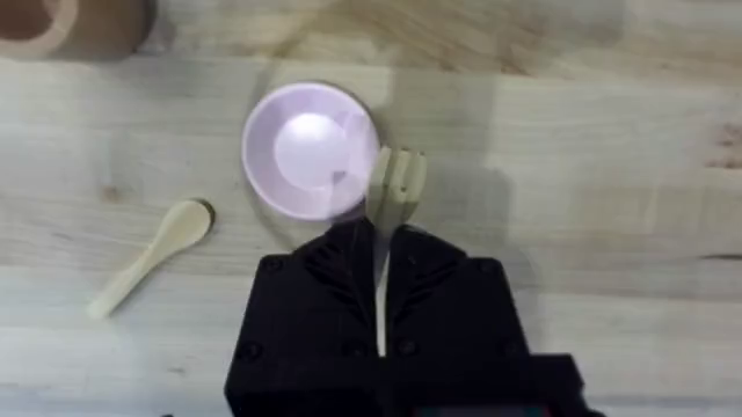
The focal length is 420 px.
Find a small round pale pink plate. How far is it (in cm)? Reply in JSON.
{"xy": [310, 138], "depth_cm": 24.7}
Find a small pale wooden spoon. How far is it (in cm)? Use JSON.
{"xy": [189, 218], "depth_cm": 26.1}
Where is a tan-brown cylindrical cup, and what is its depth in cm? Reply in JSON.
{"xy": [52, 29], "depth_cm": 18.0}
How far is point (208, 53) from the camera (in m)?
0.238
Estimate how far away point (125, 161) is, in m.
0.254
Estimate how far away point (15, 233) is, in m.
0.266
